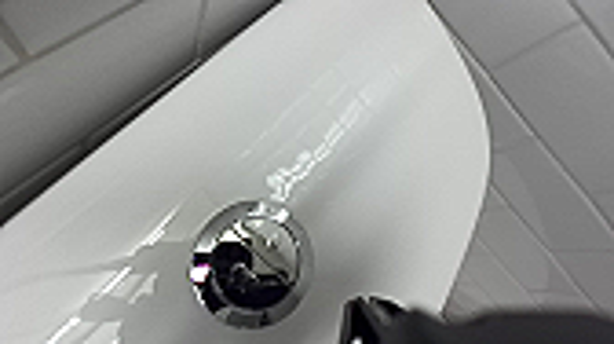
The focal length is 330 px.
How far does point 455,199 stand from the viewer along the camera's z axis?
0.704 feet

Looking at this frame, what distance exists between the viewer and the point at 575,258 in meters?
0.369

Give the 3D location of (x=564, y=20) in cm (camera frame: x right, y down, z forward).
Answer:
(19.2, -11.8, 23.7)

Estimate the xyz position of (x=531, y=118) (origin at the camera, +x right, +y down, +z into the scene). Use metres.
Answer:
(0.210, -0.057, 0.298)

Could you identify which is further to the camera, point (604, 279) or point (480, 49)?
point (604, 279)

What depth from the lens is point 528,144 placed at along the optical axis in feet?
1.038

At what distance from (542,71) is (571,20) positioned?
0.042m

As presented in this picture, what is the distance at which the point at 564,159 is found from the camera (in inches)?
11.93

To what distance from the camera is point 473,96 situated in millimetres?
239

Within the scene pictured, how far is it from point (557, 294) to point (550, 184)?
19.7 centimetres

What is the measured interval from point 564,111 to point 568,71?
0.120 feet

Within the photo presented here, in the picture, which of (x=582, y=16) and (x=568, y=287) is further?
(x=568, y=287)

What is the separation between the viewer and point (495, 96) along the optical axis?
12.11 inches

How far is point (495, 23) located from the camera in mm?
268

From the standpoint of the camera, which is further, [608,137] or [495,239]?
[495,239]

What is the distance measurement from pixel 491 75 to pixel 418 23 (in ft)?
0.345

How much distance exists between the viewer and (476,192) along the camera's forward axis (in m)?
0.224

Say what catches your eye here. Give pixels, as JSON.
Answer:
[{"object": "flush button", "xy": [250, 265]}]
